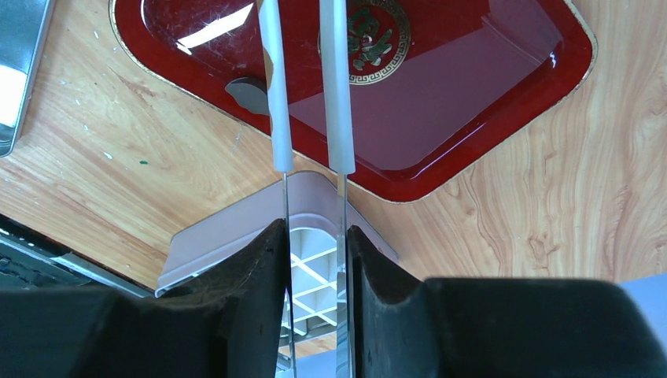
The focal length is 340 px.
the glossy red tray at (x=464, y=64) forward distance from tips along the approach axis (centimetres):
11.5
the glossy red tray lateral displacement from the fingertips (centimetres):
right by 9.1
